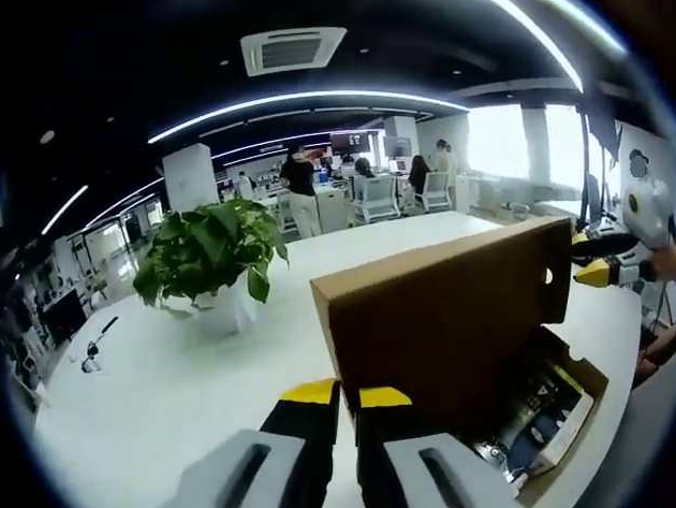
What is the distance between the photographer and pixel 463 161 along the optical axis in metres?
4.487

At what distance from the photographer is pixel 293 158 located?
2472 mm

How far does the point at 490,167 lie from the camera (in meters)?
3.826

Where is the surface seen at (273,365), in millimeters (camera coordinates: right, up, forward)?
(-119, -198, 360)

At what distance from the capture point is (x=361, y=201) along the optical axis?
2.679 meters

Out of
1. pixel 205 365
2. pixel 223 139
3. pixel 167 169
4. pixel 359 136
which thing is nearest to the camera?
pixel 205 365

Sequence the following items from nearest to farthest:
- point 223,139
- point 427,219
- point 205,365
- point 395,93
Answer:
point 205,365 → point 427,219 → point 395,93 → point 223,139

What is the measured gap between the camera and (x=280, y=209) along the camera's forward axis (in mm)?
2934

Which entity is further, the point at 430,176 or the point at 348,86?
the point at 348,86

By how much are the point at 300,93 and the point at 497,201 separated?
406.4cm

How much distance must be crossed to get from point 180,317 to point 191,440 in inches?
12.56

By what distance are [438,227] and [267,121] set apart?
532.5cm

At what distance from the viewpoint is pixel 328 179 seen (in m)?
5.335

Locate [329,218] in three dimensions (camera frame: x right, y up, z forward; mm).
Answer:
(-109, 473, 3007)

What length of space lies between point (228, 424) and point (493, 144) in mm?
5538

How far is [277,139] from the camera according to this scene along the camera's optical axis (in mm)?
5578

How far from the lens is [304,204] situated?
2.698 m

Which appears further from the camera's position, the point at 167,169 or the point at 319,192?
the point at 167,169

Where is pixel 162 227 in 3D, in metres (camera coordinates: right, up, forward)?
(-0.342, 0.062, 0.342)

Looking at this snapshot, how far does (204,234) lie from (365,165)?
8.557 feet

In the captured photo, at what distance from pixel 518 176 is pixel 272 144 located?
19.849 feet

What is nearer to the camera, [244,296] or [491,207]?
[244,296]

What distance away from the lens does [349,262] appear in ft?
2.391
